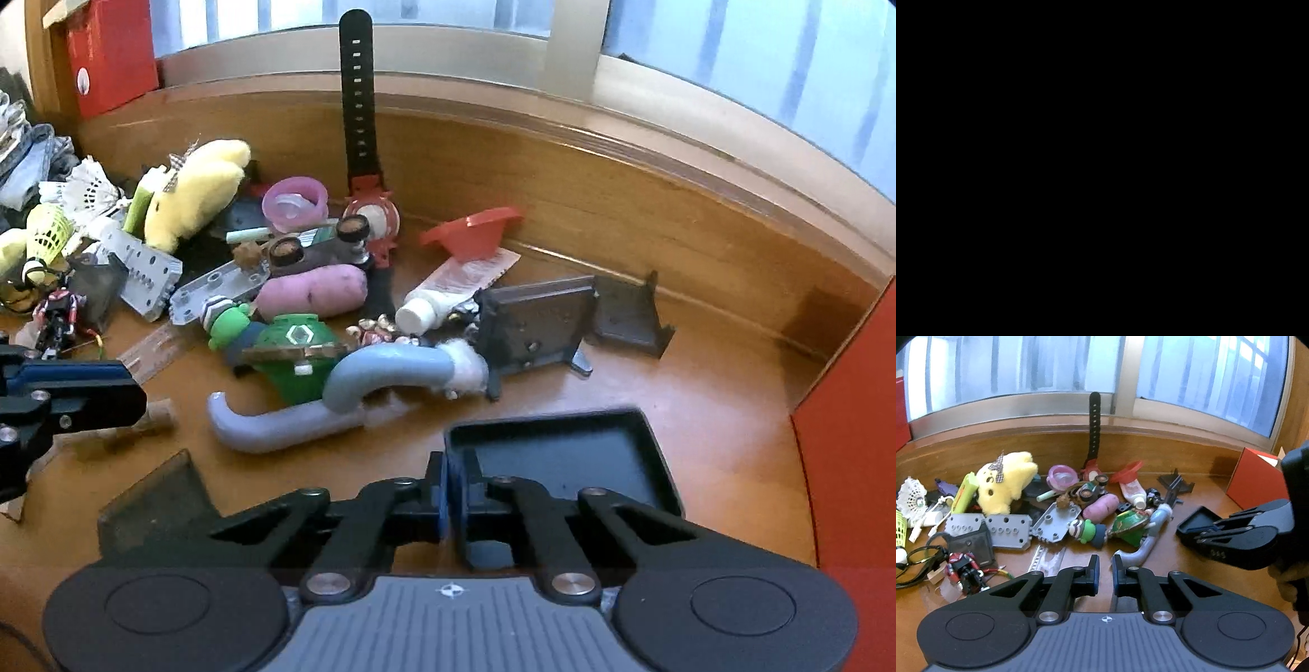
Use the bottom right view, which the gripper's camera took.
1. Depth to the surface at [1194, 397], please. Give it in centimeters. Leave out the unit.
54.2
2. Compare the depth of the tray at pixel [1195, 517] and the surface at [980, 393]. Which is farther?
surface at [980, 393]
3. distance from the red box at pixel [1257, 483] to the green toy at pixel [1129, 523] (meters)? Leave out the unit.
0.299
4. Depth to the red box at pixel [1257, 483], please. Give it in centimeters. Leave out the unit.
30.0
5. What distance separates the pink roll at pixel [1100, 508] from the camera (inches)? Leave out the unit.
9.9
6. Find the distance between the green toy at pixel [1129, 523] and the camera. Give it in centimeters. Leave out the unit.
21.8
